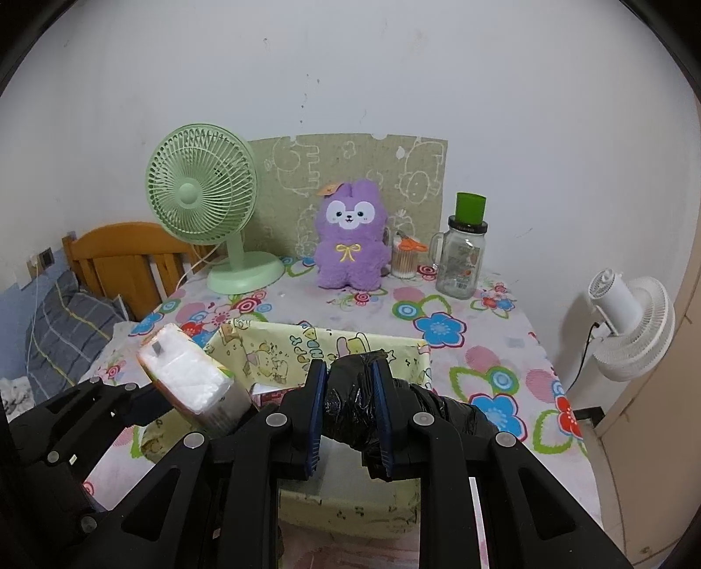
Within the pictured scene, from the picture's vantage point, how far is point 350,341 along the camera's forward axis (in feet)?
0.78

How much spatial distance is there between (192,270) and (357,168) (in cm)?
50.3

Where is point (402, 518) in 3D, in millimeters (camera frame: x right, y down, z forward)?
(29, 115, 106)

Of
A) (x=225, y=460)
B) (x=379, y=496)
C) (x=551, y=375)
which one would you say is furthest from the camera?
(x=551, y=375)

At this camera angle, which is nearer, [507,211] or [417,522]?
[417,522]

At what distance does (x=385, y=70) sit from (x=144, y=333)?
0.68m

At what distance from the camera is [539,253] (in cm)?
52.9

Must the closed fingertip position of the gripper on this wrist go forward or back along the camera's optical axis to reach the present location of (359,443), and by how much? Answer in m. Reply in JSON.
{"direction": "back", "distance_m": 0.028}

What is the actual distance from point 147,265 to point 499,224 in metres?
1.01

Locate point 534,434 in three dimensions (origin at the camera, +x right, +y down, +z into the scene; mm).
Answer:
(211, 153, 224)

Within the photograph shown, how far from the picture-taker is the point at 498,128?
0.41 meters

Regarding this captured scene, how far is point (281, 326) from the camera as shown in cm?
24.5

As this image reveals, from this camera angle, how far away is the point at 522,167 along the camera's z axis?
441 mm

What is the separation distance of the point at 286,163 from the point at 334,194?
14.2 centimetres

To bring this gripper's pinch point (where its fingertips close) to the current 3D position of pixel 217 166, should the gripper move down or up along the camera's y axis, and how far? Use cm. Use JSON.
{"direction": "up", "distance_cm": 23.6}

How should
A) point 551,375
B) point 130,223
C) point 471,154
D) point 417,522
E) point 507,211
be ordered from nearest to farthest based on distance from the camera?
point 417,522, point 551,375, point 471,154, point 507,211, point 130,223

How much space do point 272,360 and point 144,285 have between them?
78.2 centimetres

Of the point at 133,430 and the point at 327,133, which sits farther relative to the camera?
the point at 327,133

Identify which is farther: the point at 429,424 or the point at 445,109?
the point at 445,109

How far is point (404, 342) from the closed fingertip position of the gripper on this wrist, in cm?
11.0

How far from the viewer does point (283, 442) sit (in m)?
0.07

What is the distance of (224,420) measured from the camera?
0.278 feet

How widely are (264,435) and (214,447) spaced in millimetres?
18

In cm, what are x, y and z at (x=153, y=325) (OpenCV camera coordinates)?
(-35.8, 4.8, 40.0)

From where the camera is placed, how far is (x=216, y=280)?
501 millimetres

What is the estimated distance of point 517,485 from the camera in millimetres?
46

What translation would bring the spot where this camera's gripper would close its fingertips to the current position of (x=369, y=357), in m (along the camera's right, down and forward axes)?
(0.009, -0.009, -0.002)
